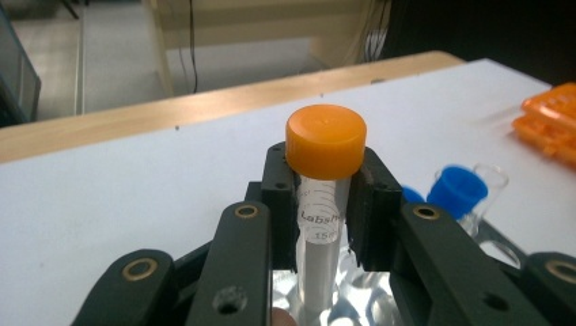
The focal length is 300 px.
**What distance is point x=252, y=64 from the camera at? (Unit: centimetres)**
207.7 centimetres

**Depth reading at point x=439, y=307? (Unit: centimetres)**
5.4 centimetres

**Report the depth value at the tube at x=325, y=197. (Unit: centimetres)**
9.1 centimetres

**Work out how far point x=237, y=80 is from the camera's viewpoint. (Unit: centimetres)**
186.9 centimetres

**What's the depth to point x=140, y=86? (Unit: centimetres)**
177.8 centimetres

